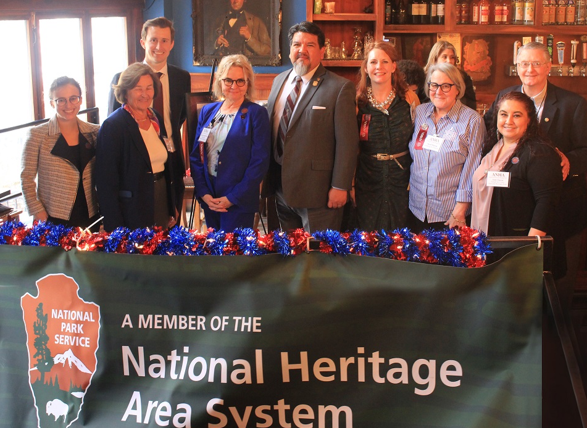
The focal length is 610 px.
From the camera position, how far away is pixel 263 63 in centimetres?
642

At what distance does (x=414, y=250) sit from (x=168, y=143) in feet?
6.43

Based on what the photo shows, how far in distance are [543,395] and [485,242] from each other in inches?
51.0

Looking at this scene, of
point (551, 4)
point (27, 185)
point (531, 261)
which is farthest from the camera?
point (551, 4)

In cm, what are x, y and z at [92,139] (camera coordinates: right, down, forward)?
(-102, -38, 309)

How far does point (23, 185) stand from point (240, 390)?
1.85 m

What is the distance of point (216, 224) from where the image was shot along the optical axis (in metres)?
3.43

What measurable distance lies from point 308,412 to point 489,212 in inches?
61.2

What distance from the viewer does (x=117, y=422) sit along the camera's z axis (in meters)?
1.68

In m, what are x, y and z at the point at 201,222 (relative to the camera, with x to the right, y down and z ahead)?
(-0.83, 0.08, 5.53)

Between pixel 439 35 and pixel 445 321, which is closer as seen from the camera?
pixel 445 321

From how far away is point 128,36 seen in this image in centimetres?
649

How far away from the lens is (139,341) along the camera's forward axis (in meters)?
1.67

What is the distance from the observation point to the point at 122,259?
1676 millimetres

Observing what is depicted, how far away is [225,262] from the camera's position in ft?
5.38

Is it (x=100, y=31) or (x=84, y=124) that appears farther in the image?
(x=100, y=31)

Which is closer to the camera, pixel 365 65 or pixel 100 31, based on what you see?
pixel 365 65

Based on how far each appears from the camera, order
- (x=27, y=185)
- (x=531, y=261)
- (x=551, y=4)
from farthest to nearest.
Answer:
1. (x=551, y=4)
2. (x=27, y=185)
3. (x=531, y=261)

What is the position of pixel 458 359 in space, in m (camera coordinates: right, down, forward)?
(0.43, 0.38, 1.61)

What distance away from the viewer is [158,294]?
166cm

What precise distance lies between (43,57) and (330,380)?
6080 millimetres

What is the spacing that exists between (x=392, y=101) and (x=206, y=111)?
1.01 metres

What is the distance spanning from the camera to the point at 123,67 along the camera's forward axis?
6619 millimetres
